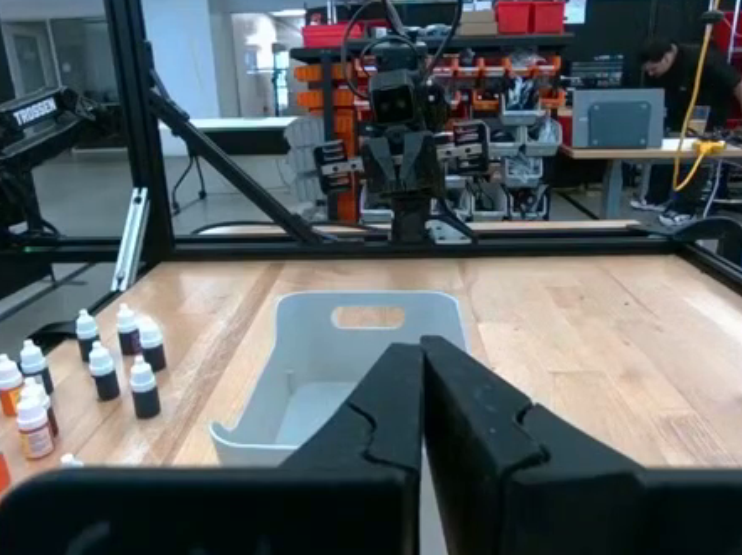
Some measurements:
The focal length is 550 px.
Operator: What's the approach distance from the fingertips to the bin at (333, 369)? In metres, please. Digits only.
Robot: 0.293
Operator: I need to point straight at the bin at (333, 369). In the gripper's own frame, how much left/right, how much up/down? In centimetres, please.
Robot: left 4.0, down 18.5
